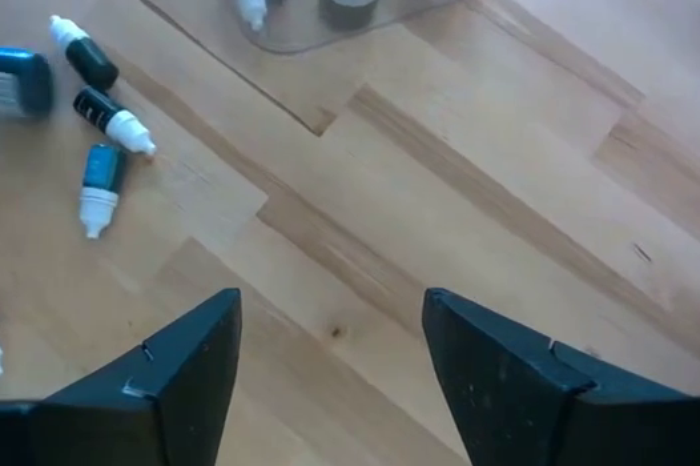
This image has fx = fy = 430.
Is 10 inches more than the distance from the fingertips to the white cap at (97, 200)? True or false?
true

